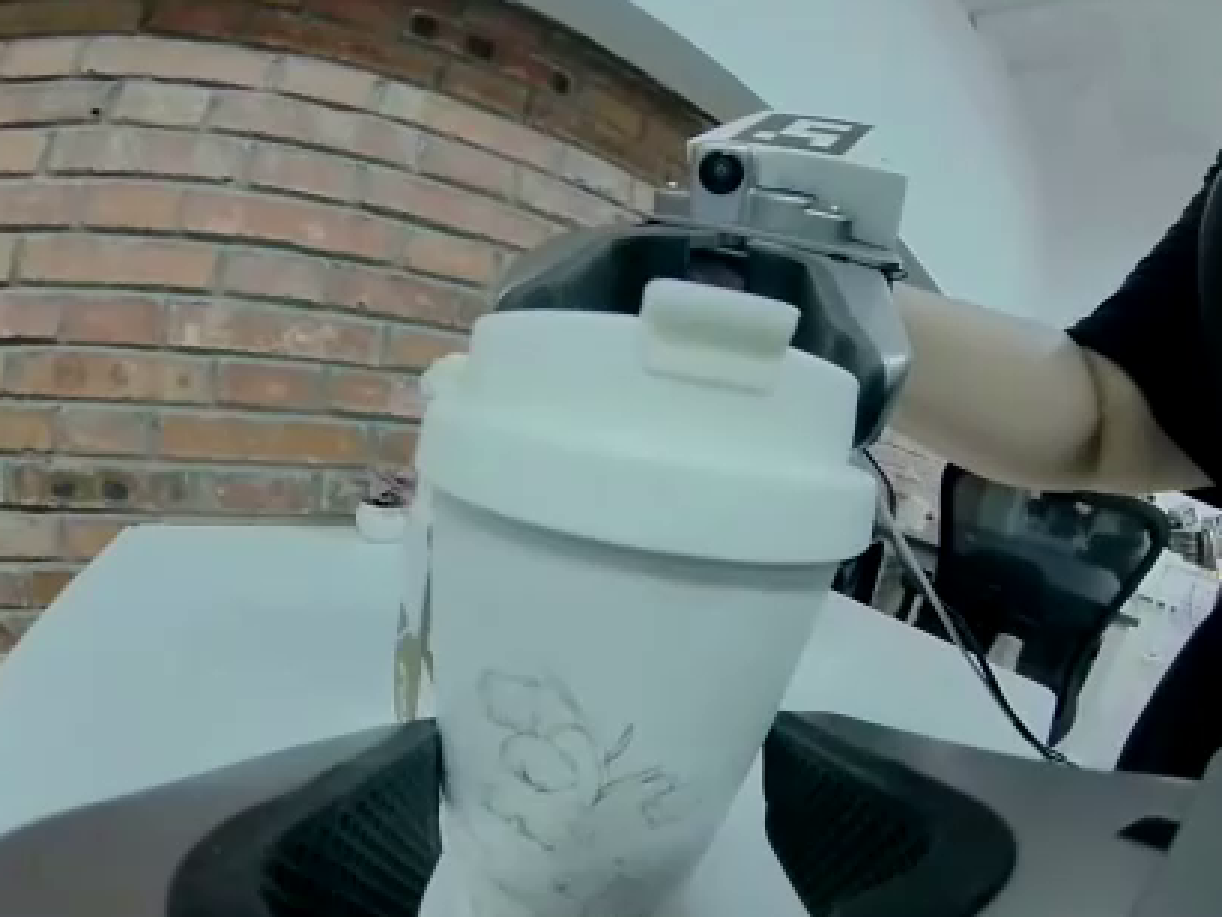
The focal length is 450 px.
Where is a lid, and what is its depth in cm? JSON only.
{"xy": [676, 431], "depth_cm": 5.1}
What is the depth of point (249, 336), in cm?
38.5
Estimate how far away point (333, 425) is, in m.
0.459
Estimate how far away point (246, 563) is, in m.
0.349
